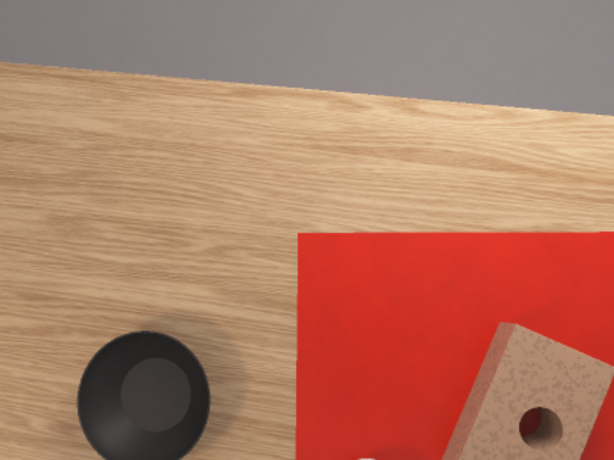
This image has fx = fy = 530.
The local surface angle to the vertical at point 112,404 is 47 degrees.
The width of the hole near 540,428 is 3.2 cm.
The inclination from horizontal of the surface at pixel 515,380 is 0 degrees.
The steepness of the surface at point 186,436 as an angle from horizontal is 49 degrees.
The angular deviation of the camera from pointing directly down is 9 degrees.
